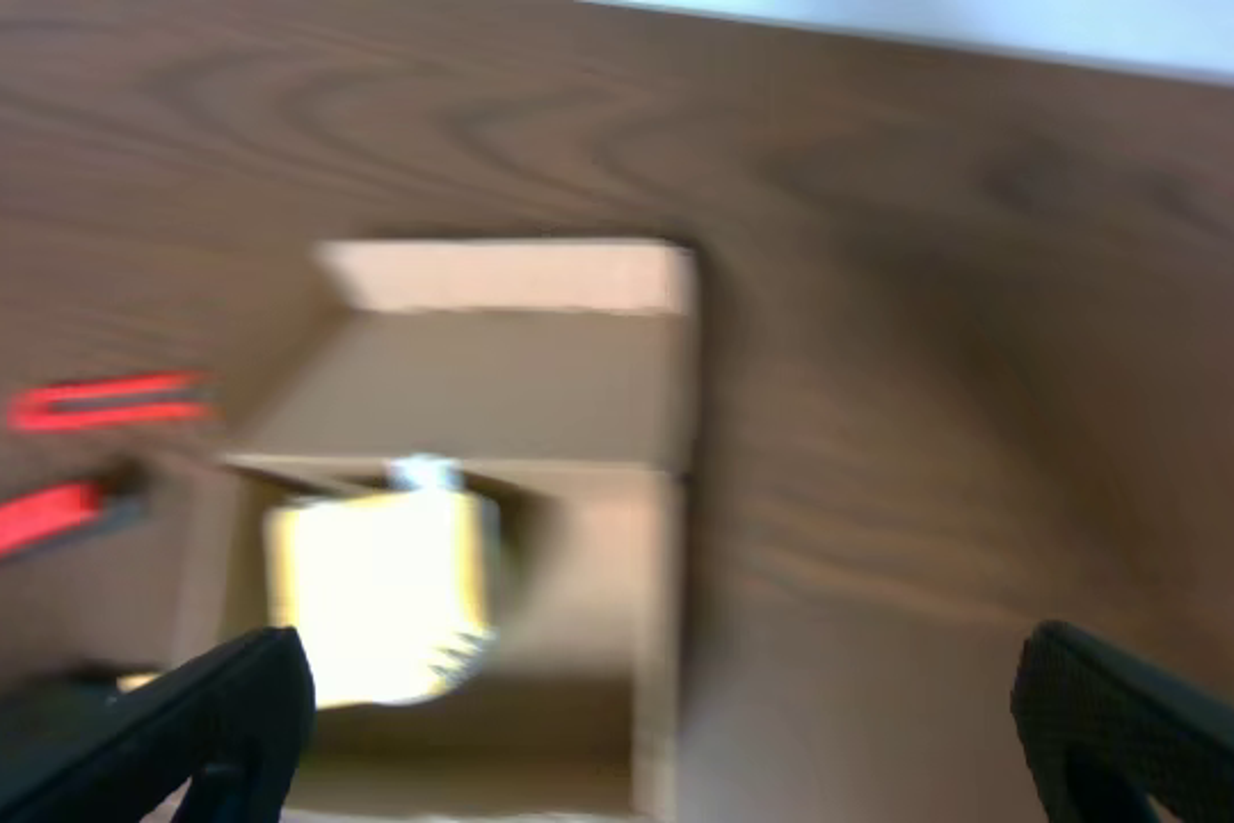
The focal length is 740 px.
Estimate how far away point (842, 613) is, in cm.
38.8
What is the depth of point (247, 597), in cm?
32.0
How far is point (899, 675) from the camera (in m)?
0.380
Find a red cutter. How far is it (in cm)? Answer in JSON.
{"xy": [145, 398], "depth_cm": 42.0}
